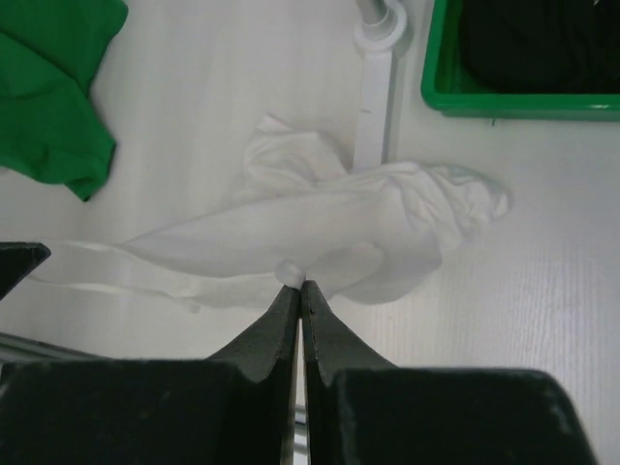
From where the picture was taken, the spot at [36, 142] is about 0.540 m away.
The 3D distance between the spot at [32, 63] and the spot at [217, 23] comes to 0.268 m.
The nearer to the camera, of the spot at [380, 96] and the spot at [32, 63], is the spot at [380, 96].
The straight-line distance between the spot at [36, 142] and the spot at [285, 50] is 0.386 m.
